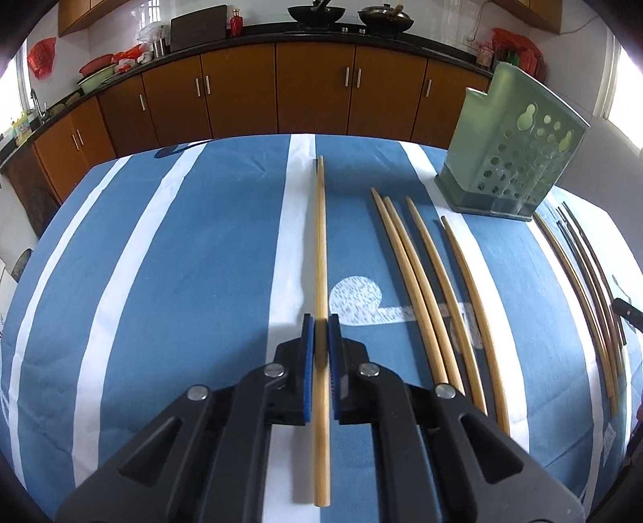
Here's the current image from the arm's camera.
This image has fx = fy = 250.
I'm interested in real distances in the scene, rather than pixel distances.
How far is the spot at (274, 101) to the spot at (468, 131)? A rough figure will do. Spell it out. One hundred twenty centimetres.
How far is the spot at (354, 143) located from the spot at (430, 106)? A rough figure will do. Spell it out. One hundred twenty-two centimetres.
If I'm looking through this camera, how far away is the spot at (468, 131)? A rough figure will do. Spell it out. Sixteen centimetres.
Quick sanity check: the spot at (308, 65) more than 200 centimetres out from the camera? No.
